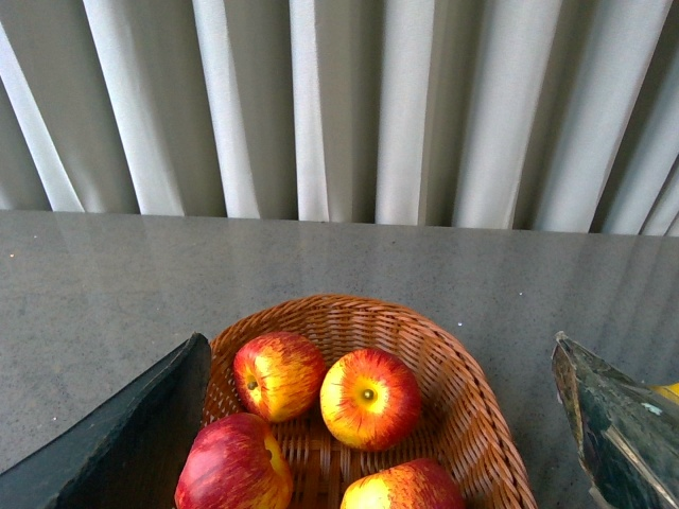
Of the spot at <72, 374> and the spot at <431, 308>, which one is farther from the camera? the spot at <431, 308>
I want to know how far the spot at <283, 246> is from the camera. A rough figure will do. 63 centimeters
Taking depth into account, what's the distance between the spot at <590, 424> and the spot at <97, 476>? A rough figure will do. 9 centimeters
